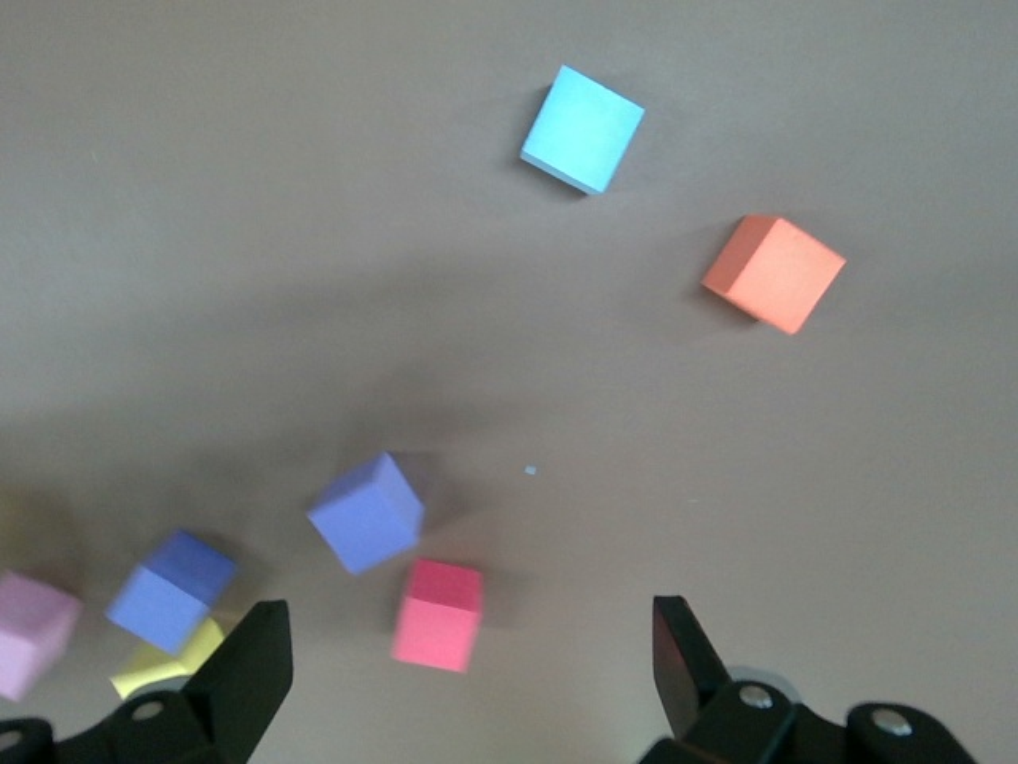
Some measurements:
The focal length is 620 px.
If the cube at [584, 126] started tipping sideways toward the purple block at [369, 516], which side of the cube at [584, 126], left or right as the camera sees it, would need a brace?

Left

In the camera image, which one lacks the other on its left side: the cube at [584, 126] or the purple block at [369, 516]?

The purple block

